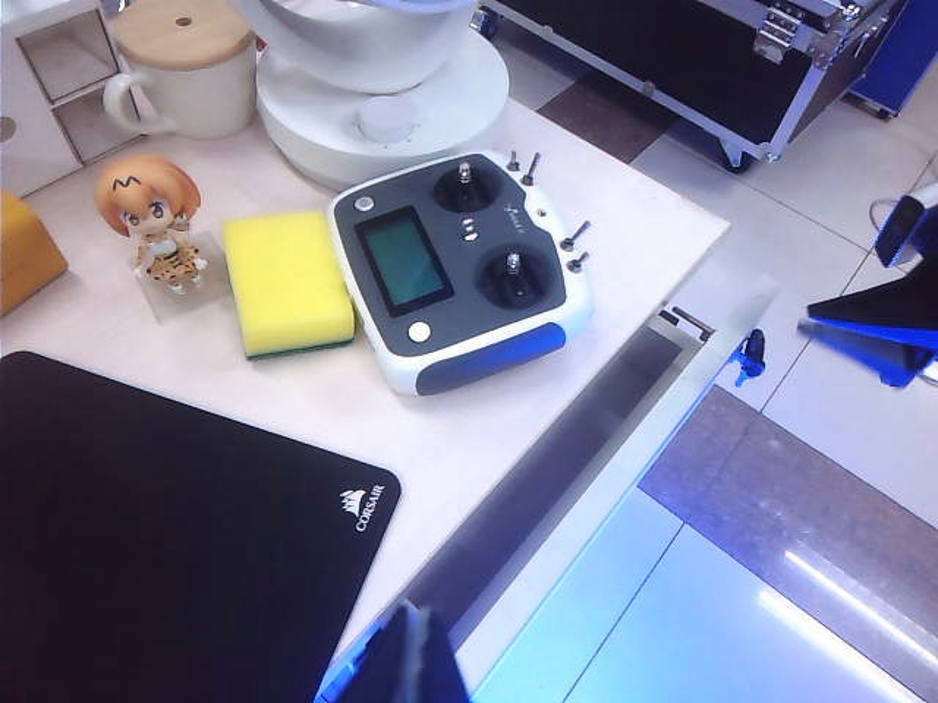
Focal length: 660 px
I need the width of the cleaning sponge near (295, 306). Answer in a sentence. I'd say 6.8 cm.
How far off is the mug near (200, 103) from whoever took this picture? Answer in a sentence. It's 52.5 cm away.
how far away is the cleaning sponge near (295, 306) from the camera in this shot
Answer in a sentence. I'd say 42.9 cm.
